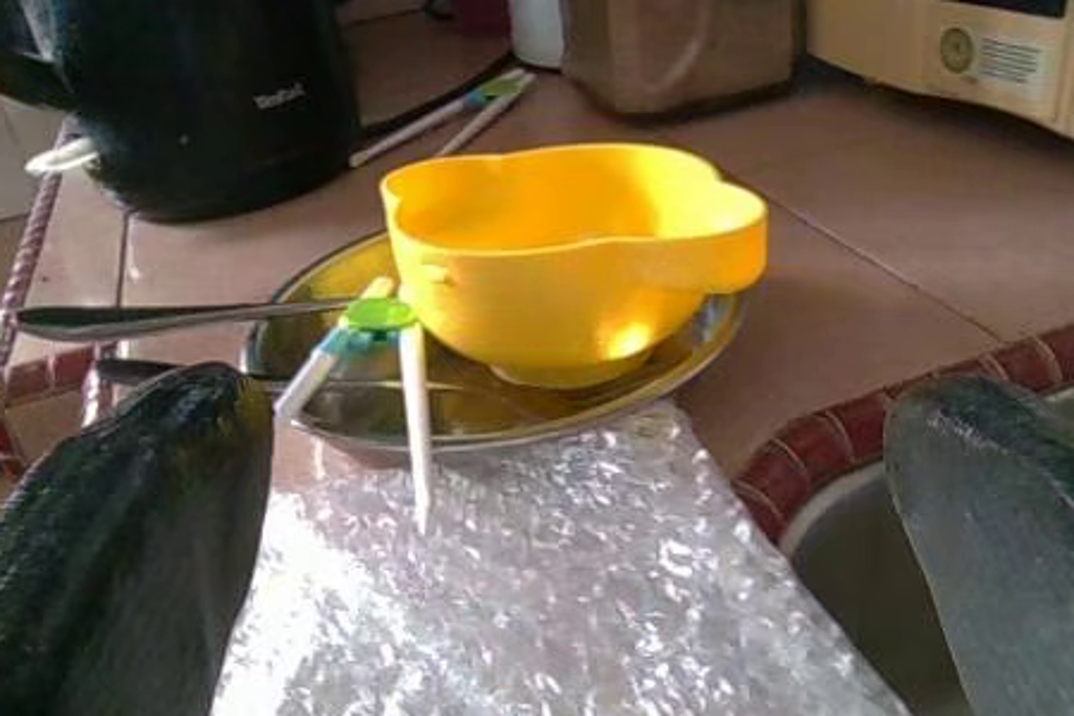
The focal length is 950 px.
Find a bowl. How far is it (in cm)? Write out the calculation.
Pixel: (552, 261)
Edge pixels: (403, 283), (764, 248)
Size in the image = sqrt((764 - 403)^2 + (283 - 248)^2) = 363 px
Actual size ≈ 10.9 cm
Distance from the camera = focal length * actual size / size in the image = 950 * 10.9 / 363 = 28.5 cm
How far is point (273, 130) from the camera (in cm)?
48.3
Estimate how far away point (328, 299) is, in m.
0.338
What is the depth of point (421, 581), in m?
0.217
